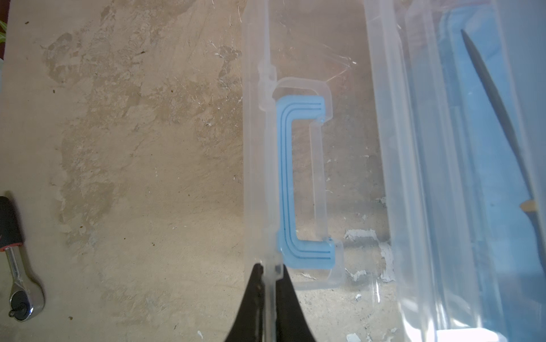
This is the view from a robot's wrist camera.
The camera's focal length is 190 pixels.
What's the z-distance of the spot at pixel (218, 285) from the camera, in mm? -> 219 mm.
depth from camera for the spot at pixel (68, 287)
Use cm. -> 23.6 cm.
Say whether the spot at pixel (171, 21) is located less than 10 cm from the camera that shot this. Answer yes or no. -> No.
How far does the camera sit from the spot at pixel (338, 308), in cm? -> 20.5 cm.
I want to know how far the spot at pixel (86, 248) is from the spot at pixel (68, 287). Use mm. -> 48 mm.
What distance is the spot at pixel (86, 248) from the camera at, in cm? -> 24.1 cm.
